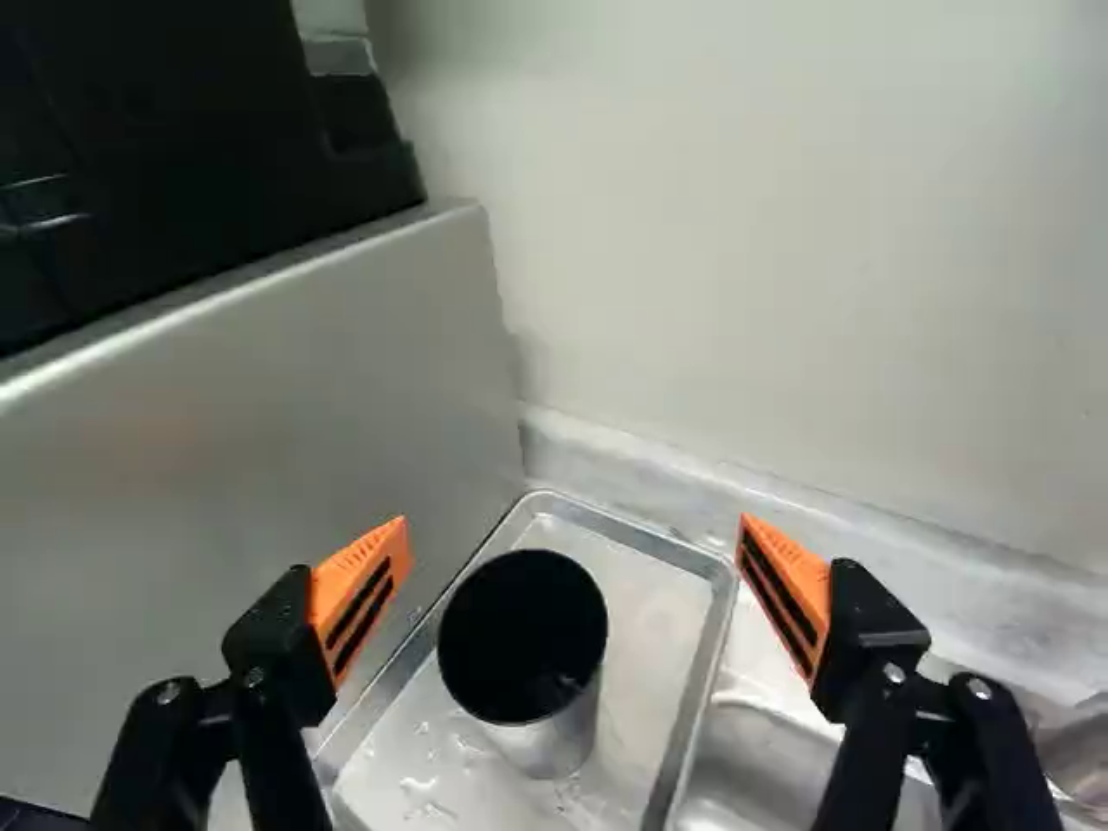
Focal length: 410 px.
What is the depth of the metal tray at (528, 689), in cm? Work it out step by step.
Physical span ≈ 23.7 cm
Opposite edges: (404, 644), (690, 748)
Span in pixels = √((690 − 404)² + (748 − 644)²) = 304 px
Distance from the camera = focal length × physical span ÷ span in pixels = 410 × 23.7 ÷ 304 = 32.0 cm
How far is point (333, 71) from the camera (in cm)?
22.0
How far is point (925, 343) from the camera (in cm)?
26.7
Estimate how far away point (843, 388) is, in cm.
30.8
